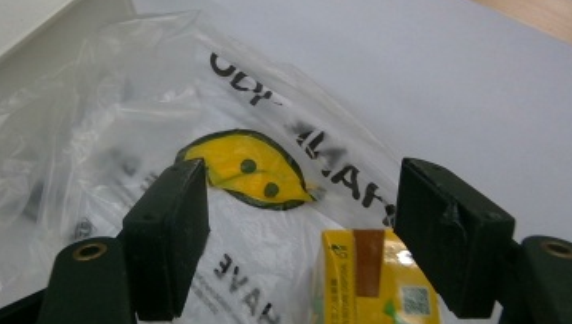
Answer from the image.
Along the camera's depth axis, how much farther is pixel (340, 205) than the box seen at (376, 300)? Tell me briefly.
Roughly 11.9 cm.
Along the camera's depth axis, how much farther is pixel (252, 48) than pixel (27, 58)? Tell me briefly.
Roughly 8.4 cm.
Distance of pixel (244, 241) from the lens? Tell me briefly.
23.1 cm or so.
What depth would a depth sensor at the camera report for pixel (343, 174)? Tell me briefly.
I'd say 23.5 cm.
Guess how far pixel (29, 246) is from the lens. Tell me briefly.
22.1 cm from the camera.
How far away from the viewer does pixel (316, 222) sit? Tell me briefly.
23.4 cm, roughly.
